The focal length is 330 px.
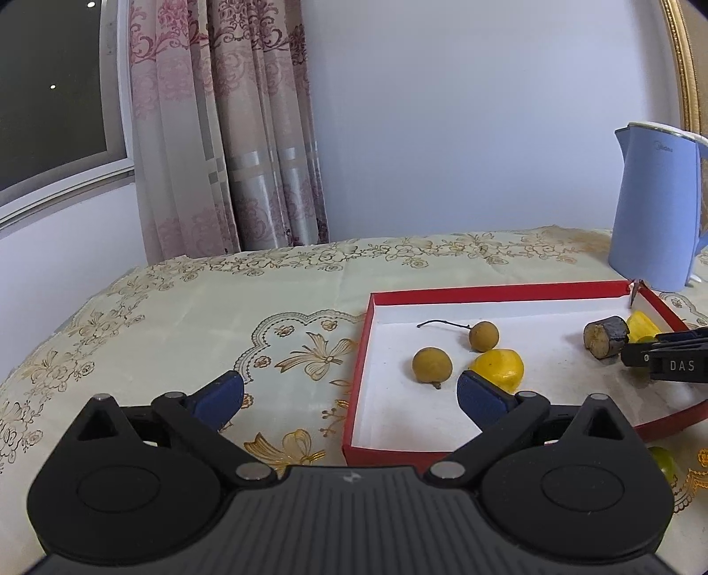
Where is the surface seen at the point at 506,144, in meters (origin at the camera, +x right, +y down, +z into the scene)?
(0.503, -0.483, 0.912)

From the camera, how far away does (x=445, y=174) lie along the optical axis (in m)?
1.052

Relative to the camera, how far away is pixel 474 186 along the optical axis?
3.376 feet

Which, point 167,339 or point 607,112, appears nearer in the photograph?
point 167,339

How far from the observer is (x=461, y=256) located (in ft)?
1.540

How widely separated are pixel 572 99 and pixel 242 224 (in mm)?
1091

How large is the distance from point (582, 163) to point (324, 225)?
39.46 inches

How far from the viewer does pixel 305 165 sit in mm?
1032

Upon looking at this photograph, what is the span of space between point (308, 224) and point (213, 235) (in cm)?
37.9

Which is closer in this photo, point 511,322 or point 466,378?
point 466,378

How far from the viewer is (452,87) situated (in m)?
0.895

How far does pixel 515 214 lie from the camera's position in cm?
100.7

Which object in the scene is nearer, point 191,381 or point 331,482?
point 331,482

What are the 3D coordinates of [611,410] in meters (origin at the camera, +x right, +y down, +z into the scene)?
(0.079, 0.036, 0.073)

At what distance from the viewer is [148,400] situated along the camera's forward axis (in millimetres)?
259

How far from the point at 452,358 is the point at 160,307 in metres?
0.399

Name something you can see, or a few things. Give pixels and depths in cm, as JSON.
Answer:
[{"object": "embroidered tablecloth", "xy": [199, 319], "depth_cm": 38.8}]

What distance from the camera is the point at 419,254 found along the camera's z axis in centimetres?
48.6
